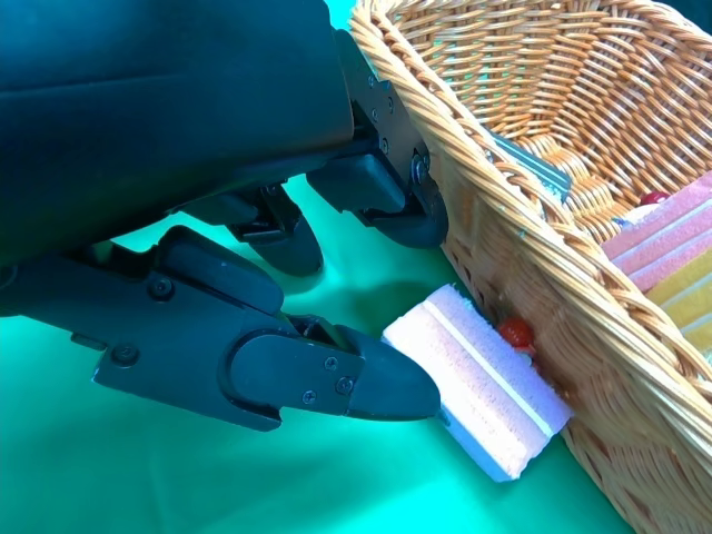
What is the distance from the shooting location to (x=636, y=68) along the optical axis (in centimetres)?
25.5

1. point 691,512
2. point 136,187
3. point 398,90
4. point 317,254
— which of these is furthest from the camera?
point 317,254

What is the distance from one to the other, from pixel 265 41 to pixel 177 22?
1.5cm

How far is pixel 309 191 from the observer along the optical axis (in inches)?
9.33

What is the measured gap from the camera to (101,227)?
0.067 m

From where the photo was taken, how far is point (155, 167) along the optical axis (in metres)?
0.065

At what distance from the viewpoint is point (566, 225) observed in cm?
12.0

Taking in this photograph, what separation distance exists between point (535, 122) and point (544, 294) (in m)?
0.182

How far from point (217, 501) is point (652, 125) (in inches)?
11.64

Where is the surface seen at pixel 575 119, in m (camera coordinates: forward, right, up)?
(0.284, 0.140, 0.098)

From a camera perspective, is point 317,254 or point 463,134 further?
point 317,254

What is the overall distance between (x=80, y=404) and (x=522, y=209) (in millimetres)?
166

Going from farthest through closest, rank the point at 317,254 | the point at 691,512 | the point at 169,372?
the point at 317,254 > the point at 691,512 > the point at 169,372

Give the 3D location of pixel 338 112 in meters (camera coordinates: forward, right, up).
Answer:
(0.087, -0.005, 0.031)

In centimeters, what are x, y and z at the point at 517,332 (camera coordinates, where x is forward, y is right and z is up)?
(16.9, 6.0, -2.5)

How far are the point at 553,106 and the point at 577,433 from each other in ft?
0.685

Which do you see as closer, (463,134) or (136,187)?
(136,187)

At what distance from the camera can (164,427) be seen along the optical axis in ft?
0.515

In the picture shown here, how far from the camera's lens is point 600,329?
10.9 cm

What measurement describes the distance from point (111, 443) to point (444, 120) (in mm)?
160

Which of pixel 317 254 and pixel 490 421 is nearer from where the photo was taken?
pixel 490 421

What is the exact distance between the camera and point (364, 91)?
0.128 m

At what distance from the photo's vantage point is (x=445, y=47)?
221 mm
